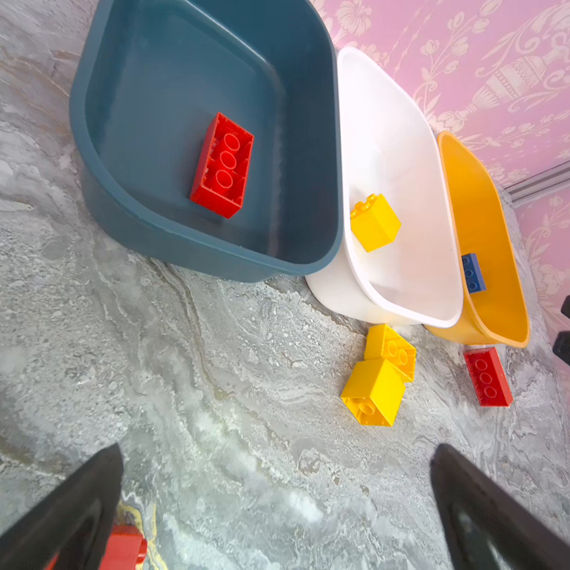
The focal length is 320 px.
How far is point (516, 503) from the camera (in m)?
0.070
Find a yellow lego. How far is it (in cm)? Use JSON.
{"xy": [373, 220], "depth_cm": 31.2}
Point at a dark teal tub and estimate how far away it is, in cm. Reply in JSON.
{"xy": [177, 60], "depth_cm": 25.3}
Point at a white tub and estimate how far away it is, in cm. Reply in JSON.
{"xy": [395, 286], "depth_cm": 35.2}
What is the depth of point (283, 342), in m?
0.248
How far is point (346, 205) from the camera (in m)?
0.230
